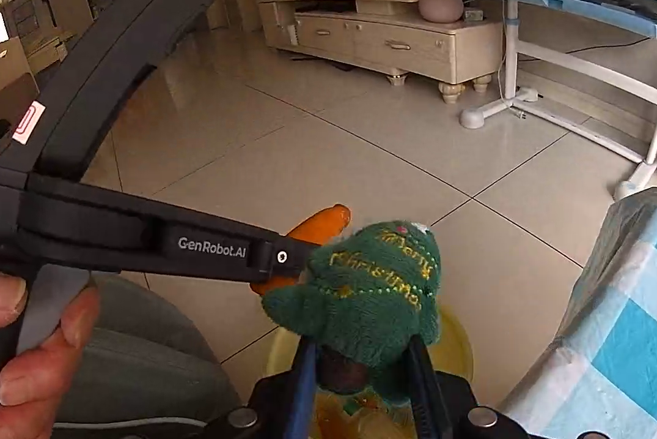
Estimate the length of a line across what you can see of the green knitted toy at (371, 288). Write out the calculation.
Real size ~ 5.3 cm
Edge pixels: (315, 250), (438, 335)
Apparent size = sqrt((438 - 315)**2 + (335 - 250)**2) = 150 px
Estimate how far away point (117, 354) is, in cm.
35.1
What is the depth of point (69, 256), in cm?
7.3
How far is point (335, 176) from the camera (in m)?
1.075
